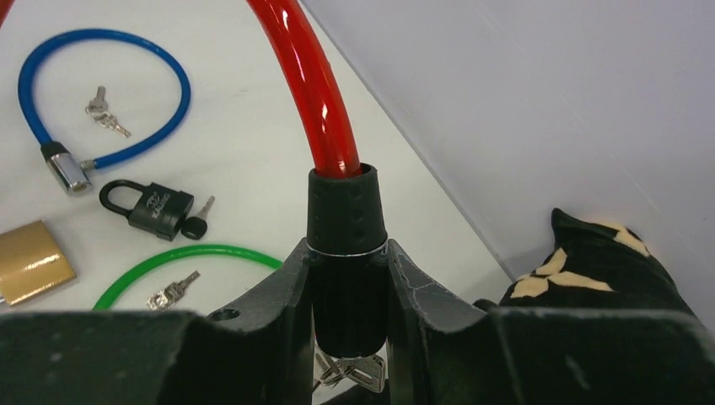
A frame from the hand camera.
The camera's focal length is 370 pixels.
What would you say the width of the black padlock @ column 157, row 215 is, in mm? 51 mm
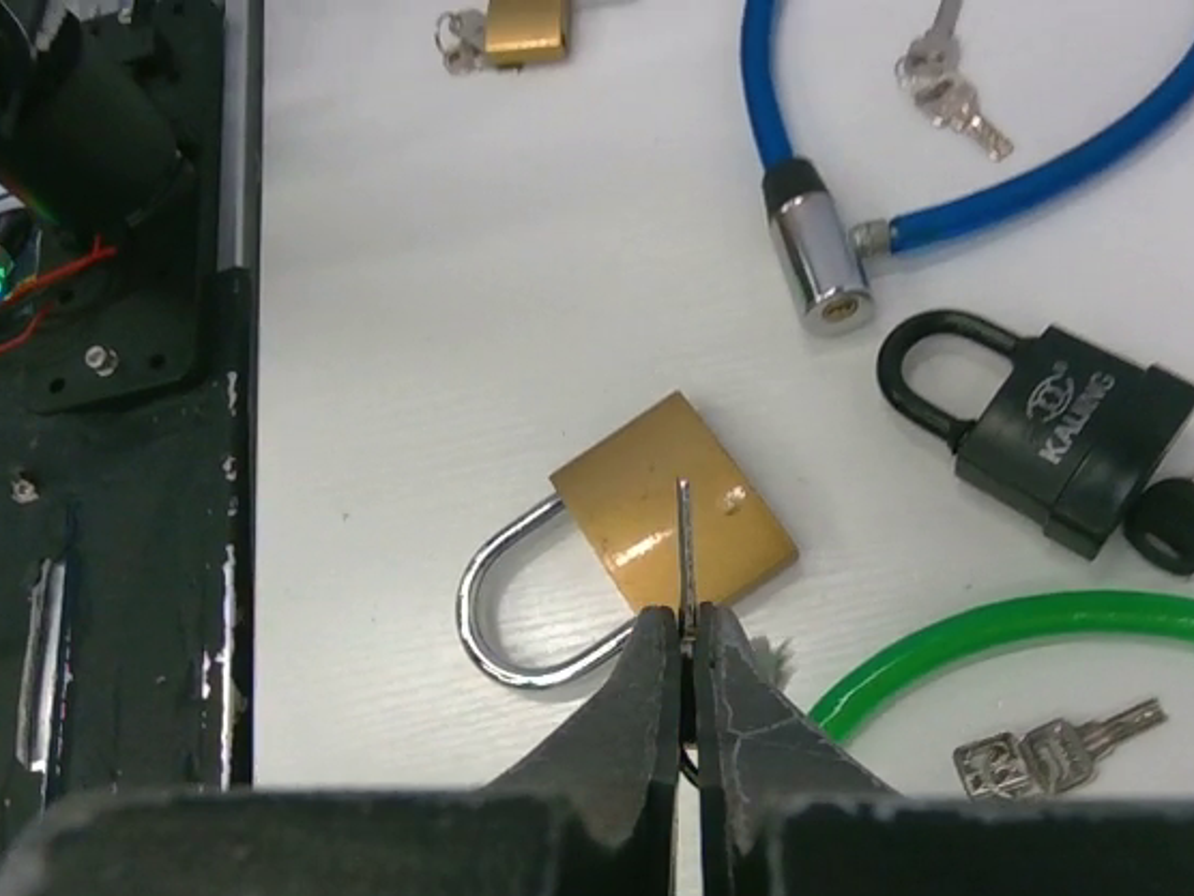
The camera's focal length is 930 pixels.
What would you say the width of the black lock @ column 1064, row 445 is, in mm? 51 mm
